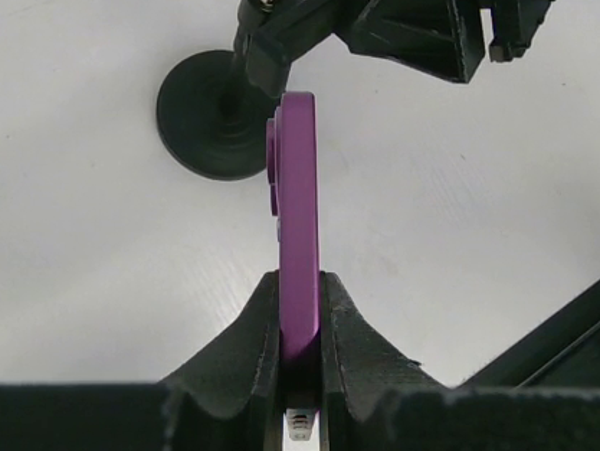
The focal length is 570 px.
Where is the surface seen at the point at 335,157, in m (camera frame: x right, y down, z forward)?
(0.031, -0.059, 0.491)

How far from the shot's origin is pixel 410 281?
1.597ft

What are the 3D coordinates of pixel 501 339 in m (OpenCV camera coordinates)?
(0.179, 0.101, 0.498)

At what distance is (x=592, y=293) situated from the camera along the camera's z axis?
1.754 feet

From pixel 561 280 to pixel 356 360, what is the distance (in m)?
0.502

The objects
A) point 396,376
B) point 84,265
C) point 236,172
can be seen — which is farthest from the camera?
point 236,172

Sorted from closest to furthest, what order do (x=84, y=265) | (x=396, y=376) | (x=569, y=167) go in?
1. (x=396, y=376)
2. (x=84, y=265)
3. (x=569, y=167)

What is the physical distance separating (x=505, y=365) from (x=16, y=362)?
0.394 meters

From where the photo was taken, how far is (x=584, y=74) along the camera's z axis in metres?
0.586

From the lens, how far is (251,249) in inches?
17.96

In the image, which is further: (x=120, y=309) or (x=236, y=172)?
(x=236, y=172)

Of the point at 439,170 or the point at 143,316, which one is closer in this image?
the point at 143,316

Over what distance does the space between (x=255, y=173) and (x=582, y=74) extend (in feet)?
1.227

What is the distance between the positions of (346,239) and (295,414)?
14.41 inches

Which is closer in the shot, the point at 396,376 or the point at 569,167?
the point at 396,376

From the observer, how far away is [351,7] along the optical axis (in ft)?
0.968

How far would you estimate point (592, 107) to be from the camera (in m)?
0.579

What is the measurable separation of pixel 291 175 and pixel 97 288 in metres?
0.339

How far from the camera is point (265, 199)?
1.533 feet

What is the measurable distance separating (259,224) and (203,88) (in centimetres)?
11.9

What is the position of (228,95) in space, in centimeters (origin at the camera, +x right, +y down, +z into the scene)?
(-5.6, -10.0, 43.6)

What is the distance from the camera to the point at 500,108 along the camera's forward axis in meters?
0.547

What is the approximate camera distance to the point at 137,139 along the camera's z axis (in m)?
0.450
